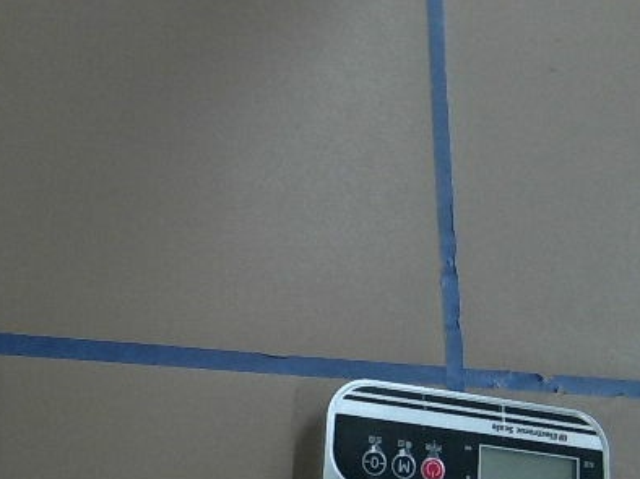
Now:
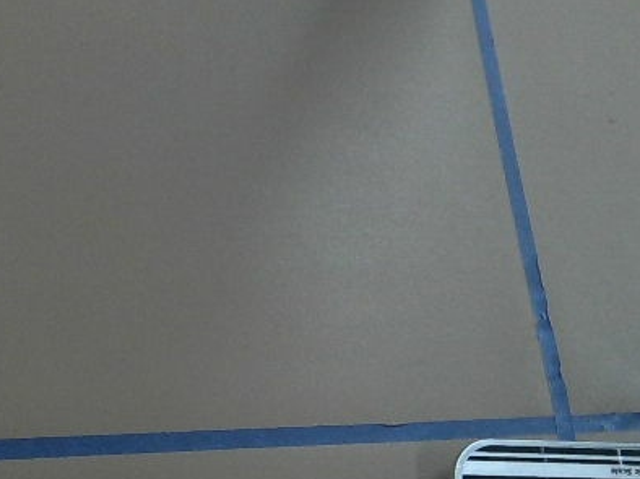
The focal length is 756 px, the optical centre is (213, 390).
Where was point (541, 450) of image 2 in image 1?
[422, 397]
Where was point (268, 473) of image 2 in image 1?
[134, 390]
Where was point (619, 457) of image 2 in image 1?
[503, 413]
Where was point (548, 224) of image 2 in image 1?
[469, 168]
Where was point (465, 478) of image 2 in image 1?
[338, 416]
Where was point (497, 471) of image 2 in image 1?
[373, 414]
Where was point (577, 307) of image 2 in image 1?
[487, 258]
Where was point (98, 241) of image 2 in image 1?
out of view
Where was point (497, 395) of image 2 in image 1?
[390, 338]
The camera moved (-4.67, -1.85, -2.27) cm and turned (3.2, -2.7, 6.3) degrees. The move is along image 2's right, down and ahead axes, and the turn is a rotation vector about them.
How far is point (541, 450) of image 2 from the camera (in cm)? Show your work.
In image 1: (422, 397)
Lens distortion: small
Without the rotation = (422, 397) rotated by (-3.2, 2.7, -6.3) degrees = (463, 414)
Shift in x = 463 - 541 = -78 px
Pixels from centre = 463 - 213 = 250 px
Depth = (focal length * move right - pixels from centre * move ahead) / shift = (756 * (-4.67) - 250 * (-2.27)) / (-78) = (-3530.52 - (-567.5)) / (-78) = -2963.02 / (-78) = 38.0 cm
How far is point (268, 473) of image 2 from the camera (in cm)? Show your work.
In image 1: (134, 390)
Lens distortion: small
Without the rotation = (134, 390) rotated by (-3.2, 2.7, -6.3) degrees = (172, 439)
Shift in x = 172 - 268 = -96 px
Pixels from centre = 172 - 213 = -41 px
Depth = (focal length * move right - pixels from centre * move ahead) / shift = (756 * (-4.67) - (-41) * (-2.27)) / (-96) = (-3530.52 - 93.07) / (-96) = -3623.59 / (-96) = 37.7 cm
